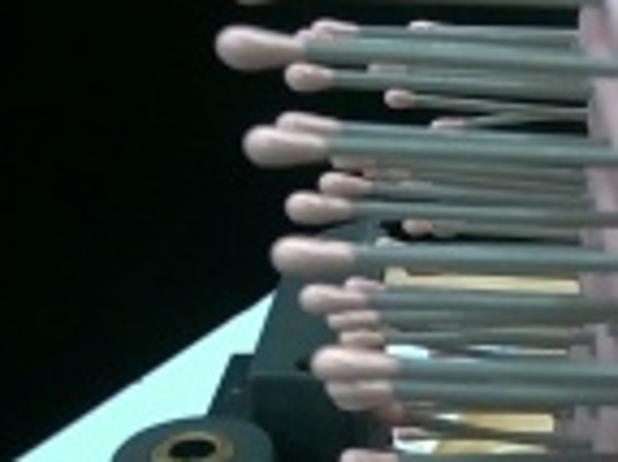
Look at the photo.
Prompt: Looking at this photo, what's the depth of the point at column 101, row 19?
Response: roughly 121.6 centimeters

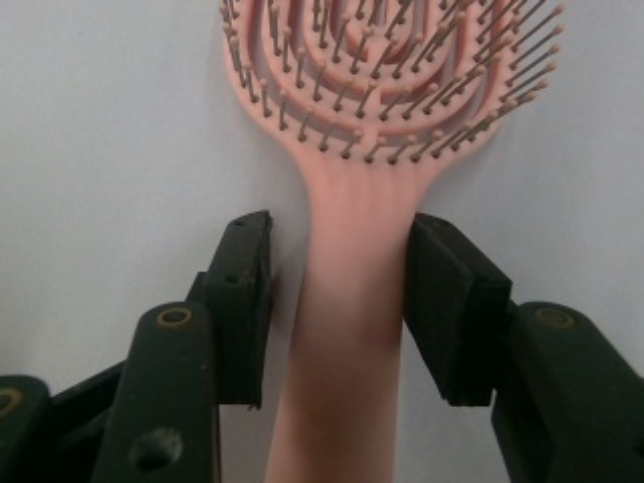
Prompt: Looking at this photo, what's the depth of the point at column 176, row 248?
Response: roughly 10.9 centimeters

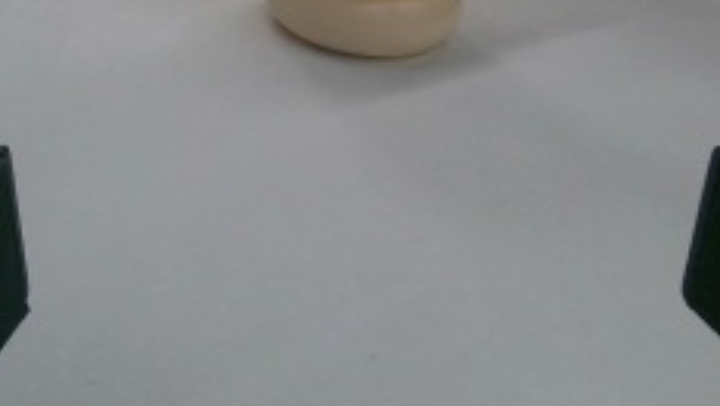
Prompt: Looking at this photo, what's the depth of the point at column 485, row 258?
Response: roughly 22.6 centimeters

